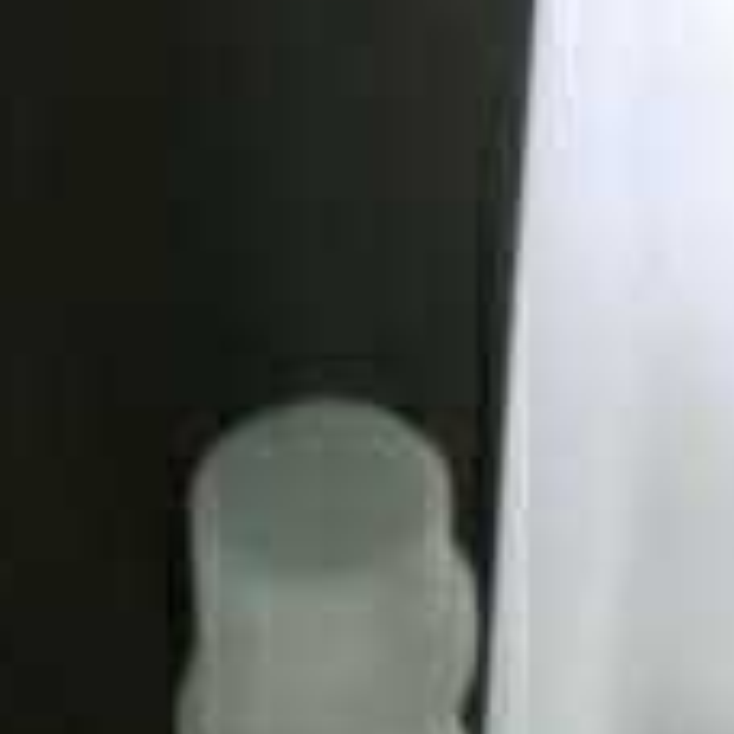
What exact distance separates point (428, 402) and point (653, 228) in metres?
0.029

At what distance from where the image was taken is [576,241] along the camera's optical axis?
126 millimetres

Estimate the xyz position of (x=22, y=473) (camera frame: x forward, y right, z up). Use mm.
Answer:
(124, -43, -7)

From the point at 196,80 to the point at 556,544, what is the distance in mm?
56

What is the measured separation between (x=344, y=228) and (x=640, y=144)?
0.035 metres

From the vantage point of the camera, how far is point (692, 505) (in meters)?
0.132

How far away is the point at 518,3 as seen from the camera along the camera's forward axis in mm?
122

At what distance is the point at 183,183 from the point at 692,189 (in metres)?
0.061

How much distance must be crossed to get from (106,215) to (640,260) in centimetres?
6.4

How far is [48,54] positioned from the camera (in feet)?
0.386

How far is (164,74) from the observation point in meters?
0.119

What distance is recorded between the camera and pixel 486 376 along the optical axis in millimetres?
127

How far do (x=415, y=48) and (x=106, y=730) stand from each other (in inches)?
2.45

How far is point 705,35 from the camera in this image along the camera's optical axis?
0.124 m

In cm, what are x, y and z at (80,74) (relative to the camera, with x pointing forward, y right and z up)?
(11.8, -3.3, 1.9)

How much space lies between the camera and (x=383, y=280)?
0.409 ft

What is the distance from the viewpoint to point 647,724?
13.6cm

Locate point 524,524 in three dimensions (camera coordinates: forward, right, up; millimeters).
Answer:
(130, 20, -11)
